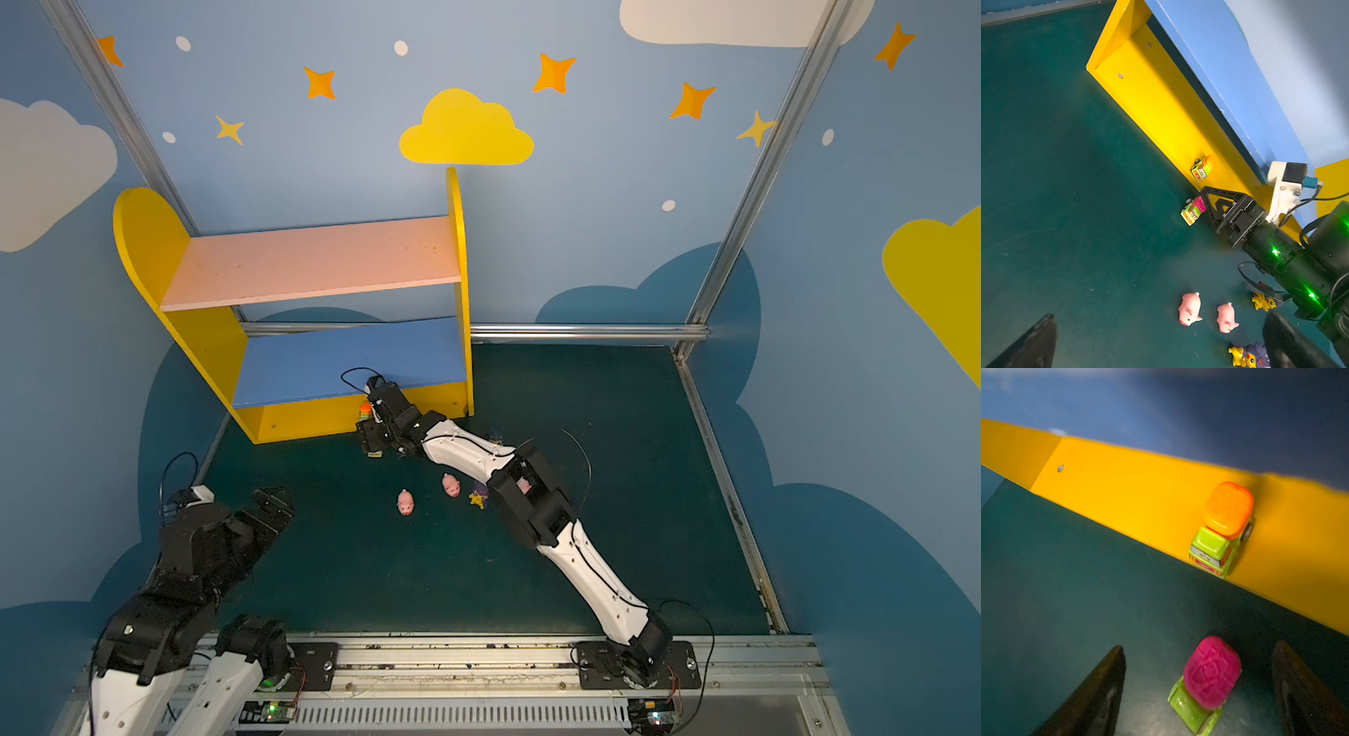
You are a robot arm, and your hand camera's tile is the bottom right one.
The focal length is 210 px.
Check whether the shelves near (1120,496) lies right of the TCP. Answer yes or no. no
The orange-topped green car near (1227,511): how do the jaws need to move on all three axes to get there, in centimeters? No need to be exact. right 2 centimeters, up 5 centimeters, forward 5 centimeters
Could you tell me how far to the left or right the pink-topped green car near (1211,672) is from the fingers, in centimeters? No need to be exact. right 1 centimeter
Measured only along the gripper's pointing direction, how far away from the fingertips is the shelves near (1120,496), in centimeters? No need to be exact. approx. 13 centimeters
